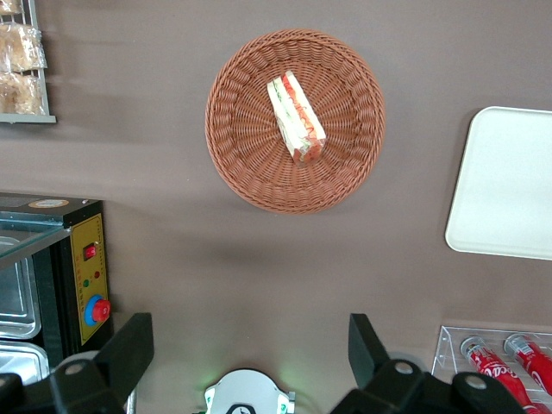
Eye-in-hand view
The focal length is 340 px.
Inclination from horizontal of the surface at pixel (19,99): 13°
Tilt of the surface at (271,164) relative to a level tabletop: 4°
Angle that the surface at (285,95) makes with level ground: 47°
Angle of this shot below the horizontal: 75°
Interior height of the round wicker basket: 4.4 cm
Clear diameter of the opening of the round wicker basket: 27.5 cm
